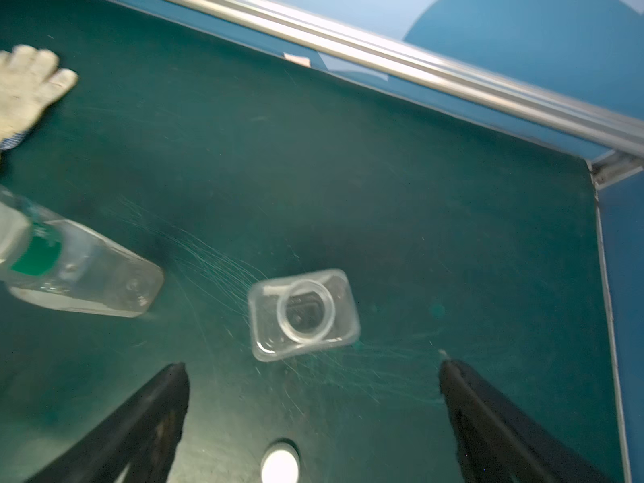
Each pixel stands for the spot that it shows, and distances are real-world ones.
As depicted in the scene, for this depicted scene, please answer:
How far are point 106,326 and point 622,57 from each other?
0.688 m

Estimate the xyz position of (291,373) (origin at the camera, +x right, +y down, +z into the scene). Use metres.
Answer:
(-0.037, 0.143, 0.324)

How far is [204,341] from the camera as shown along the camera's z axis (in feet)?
1.052

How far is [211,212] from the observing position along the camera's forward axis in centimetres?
36.7

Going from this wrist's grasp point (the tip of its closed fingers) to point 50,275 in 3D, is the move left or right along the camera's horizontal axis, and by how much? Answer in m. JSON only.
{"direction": "left", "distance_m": 0.192}

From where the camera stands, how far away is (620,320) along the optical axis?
399 mm

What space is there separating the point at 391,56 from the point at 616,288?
0.455m

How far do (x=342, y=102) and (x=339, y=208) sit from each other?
18.8 cm

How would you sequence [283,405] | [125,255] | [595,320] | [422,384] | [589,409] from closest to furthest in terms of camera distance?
[125,255] → [283,405] → [422,384] → [589,409] → [595,320]

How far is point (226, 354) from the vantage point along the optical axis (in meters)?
0.320

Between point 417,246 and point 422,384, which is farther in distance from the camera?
point 417,246

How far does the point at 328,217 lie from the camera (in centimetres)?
39.1

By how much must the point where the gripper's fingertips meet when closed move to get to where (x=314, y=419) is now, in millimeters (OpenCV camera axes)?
(-5, 140, 216)

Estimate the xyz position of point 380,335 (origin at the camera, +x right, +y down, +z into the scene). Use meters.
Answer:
(0.073, 0.109, 0.352)

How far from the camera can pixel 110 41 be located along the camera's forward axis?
1.413 feet

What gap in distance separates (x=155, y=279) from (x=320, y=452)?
259 mm

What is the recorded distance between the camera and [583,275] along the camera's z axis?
1.391 feet

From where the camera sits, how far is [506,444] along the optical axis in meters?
0.072

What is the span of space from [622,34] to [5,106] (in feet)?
2.596

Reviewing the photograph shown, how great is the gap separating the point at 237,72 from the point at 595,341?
657 millimetres

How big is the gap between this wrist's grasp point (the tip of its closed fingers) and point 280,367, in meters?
0.249

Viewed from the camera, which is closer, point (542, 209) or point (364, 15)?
point (364, 15)

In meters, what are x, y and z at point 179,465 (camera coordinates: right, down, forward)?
(-0.147, 0.214, 0.284)

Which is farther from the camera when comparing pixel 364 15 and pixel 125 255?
pixel 364 15

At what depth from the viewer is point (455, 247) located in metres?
0.406

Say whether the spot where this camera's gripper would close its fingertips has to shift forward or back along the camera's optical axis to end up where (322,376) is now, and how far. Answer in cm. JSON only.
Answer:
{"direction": "forward", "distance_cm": 23.1}

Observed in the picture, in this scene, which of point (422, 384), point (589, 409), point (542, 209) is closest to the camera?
point (422, 384)
